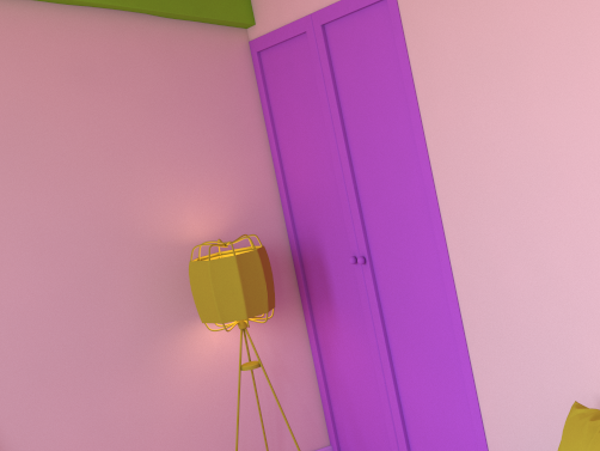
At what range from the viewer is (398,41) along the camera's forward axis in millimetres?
4832

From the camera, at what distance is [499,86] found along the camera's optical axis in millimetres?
4268

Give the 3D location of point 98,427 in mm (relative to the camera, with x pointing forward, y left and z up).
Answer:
(5856, 1101, -1099)

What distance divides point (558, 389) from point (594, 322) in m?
0.42

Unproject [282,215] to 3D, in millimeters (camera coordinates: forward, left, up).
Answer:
(6354, 104, 59)

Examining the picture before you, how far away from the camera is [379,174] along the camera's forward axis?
17.4ft

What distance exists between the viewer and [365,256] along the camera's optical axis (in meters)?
5.57

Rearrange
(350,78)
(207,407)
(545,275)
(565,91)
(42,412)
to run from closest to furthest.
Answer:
(565,91) < (545,275) < (350,78) < (42,412) < (207,407)

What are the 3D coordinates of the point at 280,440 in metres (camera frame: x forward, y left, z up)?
(6.32, 0.12, -1.26)

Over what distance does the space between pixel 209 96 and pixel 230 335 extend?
1.40 metres

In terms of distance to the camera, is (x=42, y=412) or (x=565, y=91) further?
(x=42, y=412)

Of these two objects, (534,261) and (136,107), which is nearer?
(534,261)

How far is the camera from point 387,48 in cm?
497

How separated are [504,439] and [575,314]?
89cm

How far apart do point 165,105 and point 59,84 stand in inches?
24.5

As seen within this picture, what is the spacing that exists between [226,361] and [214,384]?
0.15 meters

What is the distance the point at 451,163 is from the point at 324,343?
76.4 inches

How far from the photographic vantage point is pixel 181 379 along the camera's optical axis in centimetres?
606

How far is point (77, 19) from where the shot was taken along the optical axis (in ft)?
19.1

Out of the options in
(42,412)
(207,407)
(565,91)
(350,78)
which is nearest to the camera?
(565,91)

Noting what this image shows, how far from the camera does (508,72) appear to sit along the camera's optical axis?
4192 millimetres

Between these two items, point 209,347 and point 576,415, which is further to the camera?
point 209,347

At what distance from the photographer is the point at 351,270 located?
5.78 m
